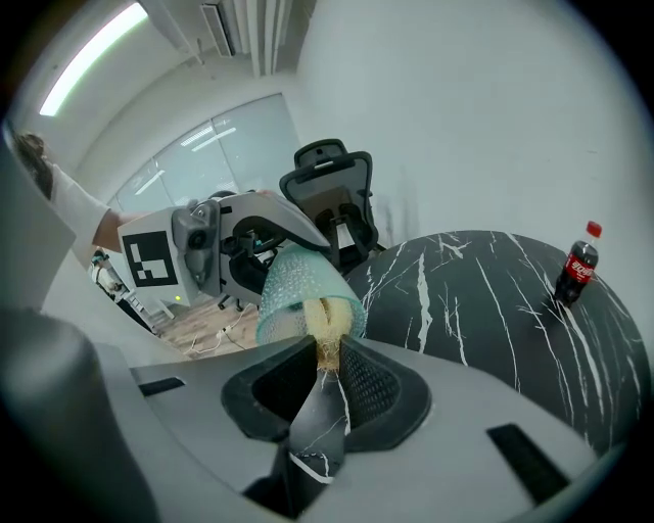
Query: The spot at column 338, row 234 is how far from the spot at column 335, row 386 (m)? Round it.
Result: 0.84
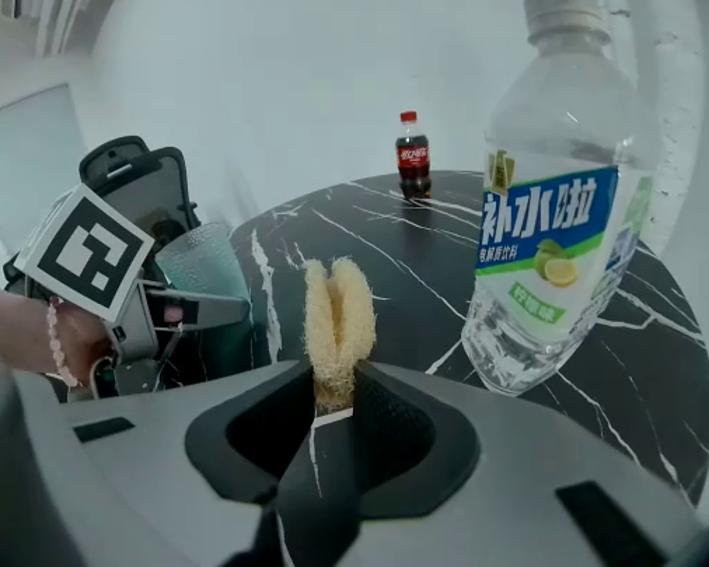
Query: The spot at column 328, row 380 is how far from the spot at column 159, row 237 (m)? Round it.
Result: 1.00
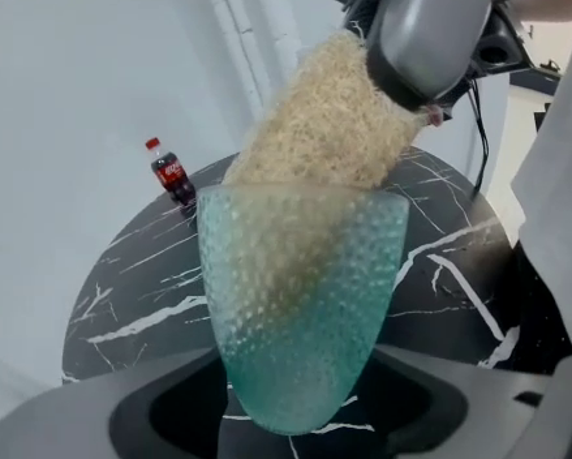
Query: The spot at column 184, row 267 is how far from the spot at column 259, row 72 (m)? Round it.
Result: 0.67
